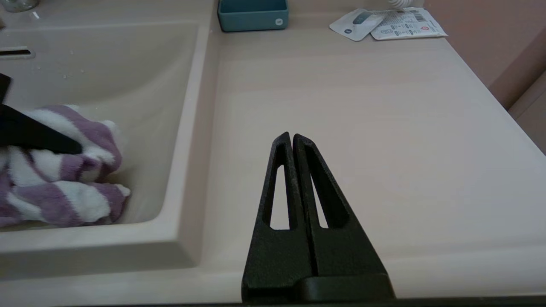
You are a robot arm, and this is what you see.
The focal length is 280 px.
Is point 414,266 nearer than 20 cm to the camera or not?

No.

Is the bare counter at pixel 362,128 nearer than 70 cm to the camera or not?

Yes.

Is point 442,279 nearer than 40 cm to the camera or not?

Yes.

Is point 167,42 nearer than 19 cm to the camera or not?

No.

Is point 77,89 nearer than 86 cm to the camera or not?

Yes.

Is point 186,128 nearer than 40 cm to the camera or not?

Yes.

